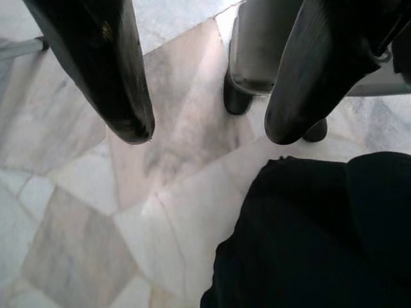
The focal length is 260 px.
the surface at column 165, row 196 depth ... 24 inches
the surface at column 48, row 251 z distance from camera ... 25 inches
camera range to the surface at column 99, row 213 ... 25 inches
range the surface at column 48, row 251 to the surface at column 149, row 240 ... 10 inches
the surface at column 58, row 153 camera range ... 25 inches
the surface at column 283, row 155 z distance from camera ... 24 inches
